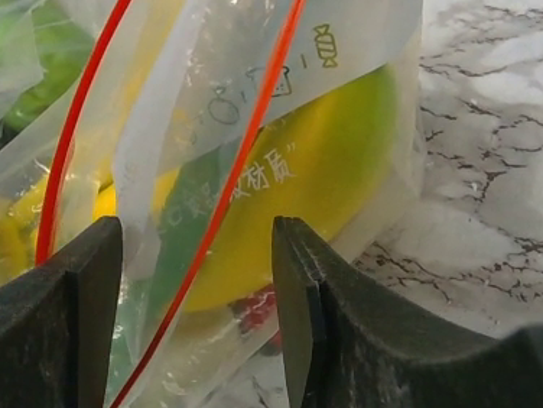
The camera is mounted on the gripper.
In the depth comparison of point column 412, row 332 and point column 459, row 303, the closer one is point column 412, row 332.
The Euclidean distance from point column 459, row 303 to point column 272, row 371 measures 0.086 m.
The photo places point column 9, row 87 at a depth of 0.252 m.
In the depth comparison of point column 215, row 49 and point column 358, row 378, the closer one is point column 358, row 378.
Point column 288, row 342 lies at roughly 0.123 m from the camera.
In this image, the depth of point column 272, row 371 is roughly 0.258 m.
The distance of point column 9, row 87 from point column 288, row 342 is about 0.198 m.
